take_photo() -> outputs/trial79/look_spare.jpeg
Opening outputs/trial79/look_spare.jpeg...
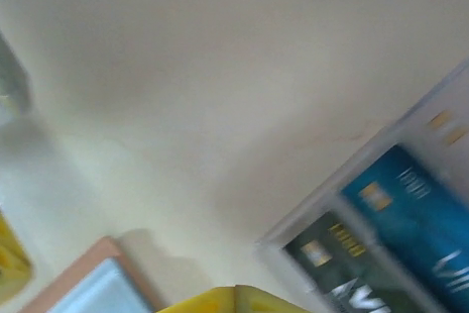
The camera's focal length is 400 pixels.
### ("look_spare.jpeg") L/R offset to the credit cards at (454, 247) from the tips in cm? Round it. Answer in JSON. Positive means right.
{"right_cm": 8}

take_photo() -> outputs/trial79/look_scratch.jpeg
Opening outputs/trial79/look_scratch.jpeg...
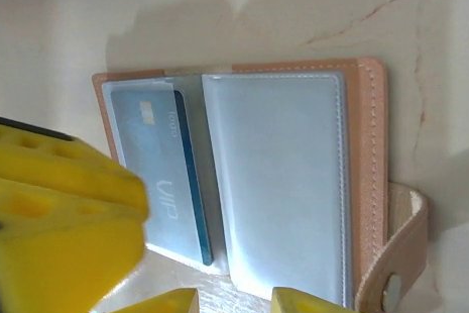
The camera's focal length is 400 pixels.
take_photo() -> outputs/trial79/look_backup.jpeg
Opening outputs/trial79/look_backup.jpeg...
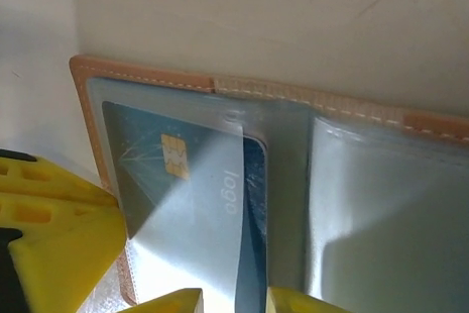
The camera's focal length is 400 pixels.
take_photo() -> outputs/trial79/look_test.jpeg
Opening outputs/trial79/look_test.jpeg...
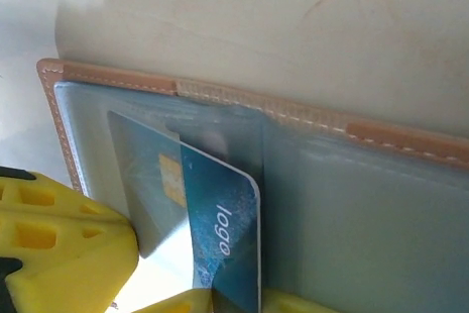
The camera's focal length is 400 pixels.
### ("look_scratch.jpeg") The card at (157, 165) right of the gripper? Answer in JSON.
{"value": false}

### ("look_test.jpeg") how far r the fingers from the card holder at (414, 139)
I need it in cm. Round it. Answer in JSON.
{"value_cm": 6}

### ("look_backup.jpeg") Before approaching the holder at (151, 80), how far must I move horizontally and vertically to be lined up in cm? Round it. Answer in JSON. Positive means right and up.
{"right_cm": -2, "up_cm": 5}

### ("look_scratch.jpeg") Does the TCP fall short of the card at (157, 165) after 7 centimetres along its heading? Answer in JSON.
{"value": true}

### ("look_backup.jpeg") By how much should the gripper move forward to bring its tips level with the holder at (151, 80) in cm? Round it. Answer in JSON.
{"value_cm": 4}

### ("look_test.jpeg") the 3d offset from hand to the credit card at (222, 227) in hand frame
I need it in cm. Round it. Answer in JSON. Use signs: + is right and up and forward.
{"right_cm": 0, "up_cm": 2, "forward_cm": 0}

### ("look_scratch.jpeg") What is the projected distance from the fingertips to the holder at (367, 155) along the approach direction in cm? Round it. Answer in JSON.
{"value_cm": 4}

